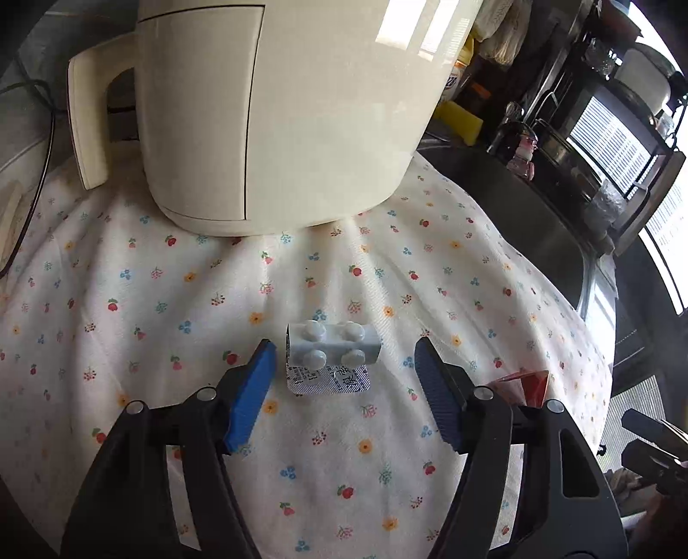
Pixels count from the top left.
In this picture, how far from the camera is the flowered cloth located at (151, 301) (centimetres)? 11.8
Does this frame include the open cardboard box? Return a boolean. false
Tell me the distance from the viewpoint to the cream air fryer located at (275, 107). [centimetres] 9.1
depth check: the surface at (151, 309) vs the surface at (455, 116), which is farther surface at (455, 116)
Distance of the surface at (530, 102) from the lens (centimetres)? 38.1
